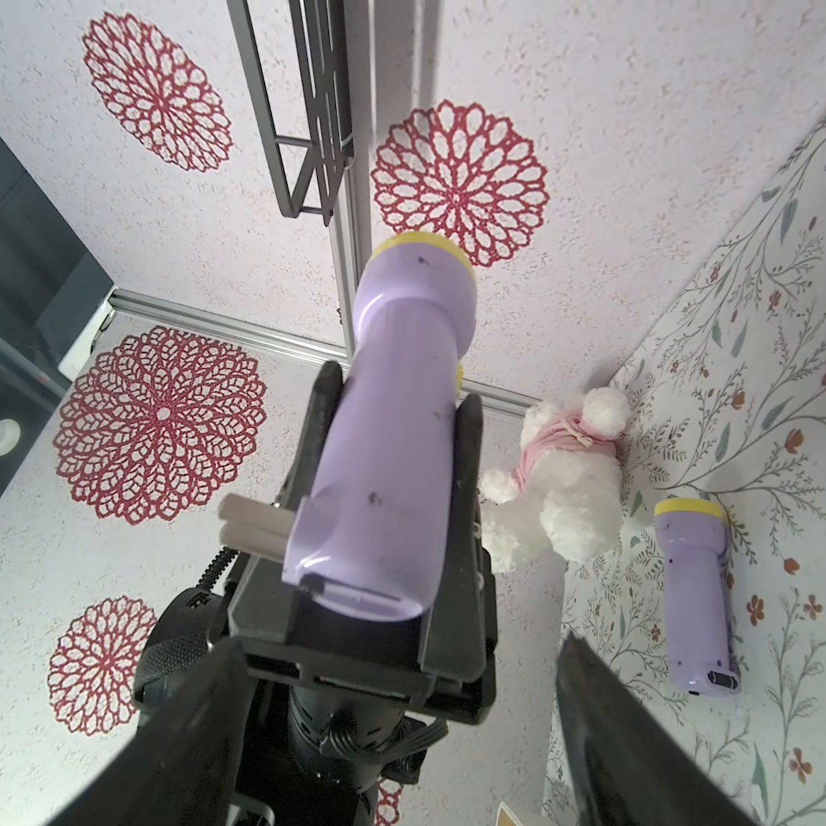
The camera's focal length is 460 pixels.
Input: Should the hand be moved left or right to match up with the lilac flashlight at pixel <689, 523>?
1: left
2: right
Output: 2
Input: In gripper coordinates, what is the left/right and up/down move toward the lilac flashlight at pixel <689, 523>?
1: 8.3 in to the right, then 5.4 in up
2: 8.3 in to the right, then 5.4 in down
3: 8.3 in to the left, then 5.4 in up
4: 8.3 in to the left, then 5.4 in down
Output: 2
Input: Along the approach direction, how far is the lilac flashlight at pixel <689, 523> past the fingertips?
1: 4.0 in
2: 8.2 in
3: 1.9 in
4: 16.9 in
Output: 2
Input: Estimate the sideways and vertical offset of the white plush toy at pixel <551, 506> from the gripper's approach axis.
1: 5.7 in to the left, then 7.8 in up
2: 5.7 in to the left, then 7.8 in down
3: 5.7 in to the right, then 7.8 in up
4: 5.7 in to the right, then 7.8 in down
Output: 4
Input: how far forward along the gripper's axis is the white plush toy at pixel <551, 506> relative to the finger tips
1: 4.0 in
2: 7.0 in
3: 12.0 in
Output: 3
